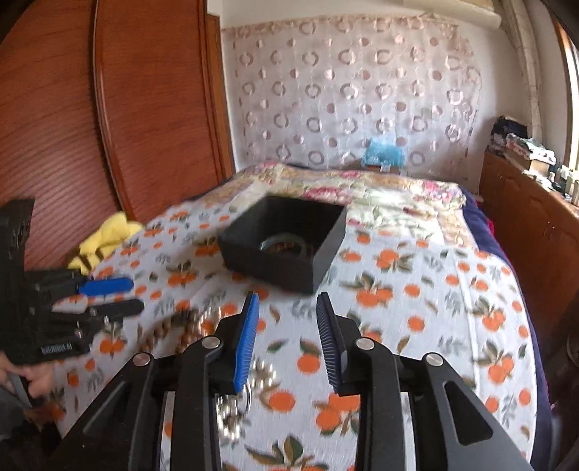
What is the distance between the camera and the point at x=269, y=246, in feet? Digits only. 1.1
Which is at less depth: the point at x=198, y=157 or the point at x=253, y=416? point at x=253, y=416
What depth does the camera see the point at x=238, y=161 at, in feet? Digits only. 7.8
depth from camera for the point at x=459, y=94
(in feet) Digits only. 4.1
camera to the point at x=312, y=106 distance pls
(in feet) Digits only. 6.0
How far is the point at x=388, y=239 from where the picture was taken, in feet? Digits only. 1.1
Estimate the distance that separates the point at x=312, y=106 and the point at x=238, y=161. (in feet) Digits only. 3.3
